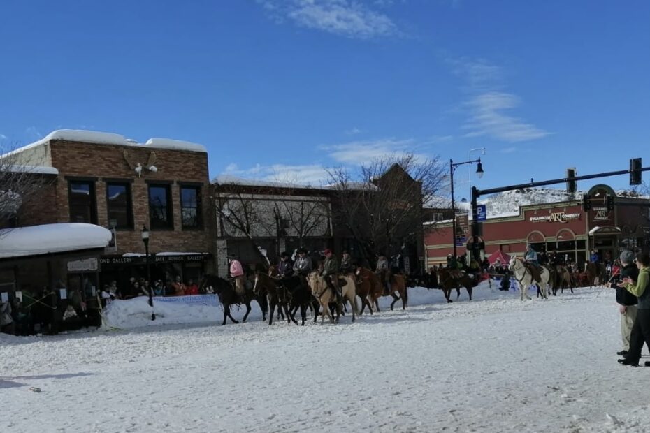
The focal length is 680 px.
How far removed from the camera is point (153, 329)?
2120 cm

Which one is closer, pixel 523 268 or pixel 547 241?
pixel 523 268

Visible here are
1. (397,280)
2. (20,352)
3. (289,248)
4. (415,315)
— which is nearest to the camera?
(20,352)

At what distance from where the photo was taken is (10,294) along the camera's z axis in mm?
21125

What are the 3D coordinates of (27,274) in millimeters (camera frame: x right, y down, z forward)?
(-11644, 2285, 26516)

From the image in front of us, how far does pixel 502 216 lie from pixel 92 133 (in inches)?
1587

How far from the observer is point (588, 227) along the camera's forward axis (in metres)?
52.1

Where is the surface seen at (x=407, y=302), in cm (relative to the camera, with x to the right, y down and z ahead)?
(345, 357, 2825)

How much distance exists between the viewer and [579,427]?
6.82 metres

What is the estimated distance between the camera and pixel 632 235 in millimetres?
53219

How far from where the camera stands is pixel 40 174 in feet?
89.2

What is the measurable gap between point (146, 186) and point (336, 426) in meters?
25.8

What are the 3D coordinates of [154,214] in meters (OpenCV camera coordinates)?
(-7.95, -0.08, 31.52)

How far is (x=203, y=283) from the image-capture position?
2166cm

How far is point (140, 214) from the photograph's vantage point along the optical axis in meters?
30.7

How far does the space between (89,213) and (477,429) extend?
1005 inches

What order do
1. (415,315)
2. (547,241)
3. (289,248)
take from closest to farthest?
(415,315), (289,248), (547,241)

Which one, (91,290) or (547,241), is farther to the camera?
(547,241)

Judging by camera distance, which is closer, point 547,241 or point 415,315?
point 415,315

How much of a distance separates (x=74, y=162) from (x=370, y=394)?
23.9 m

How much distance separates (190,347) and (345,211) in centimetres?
2171

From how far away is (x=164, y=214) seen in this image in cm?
3189

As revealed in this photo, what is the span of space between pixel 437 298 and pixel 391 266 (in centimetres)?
413
